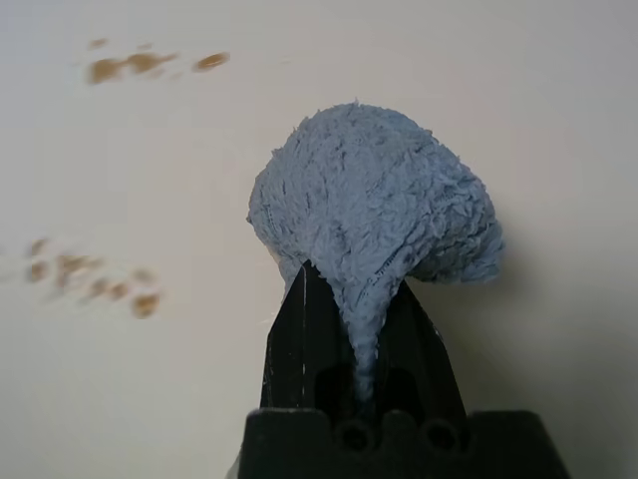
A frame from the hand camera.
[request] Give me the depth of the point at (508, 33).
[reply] Approximately 0.185m
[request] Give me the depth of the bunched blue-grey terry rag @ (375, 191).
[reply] Approximately 0.092m
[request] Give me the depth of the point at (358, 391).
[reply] Approximately 0.082m
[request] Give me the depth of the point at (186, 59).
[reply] Approximately 0.242m
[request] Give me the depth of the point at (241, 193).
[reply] Approximately 0.197m
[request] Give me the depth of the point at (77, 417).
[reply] Approximately 0.180m
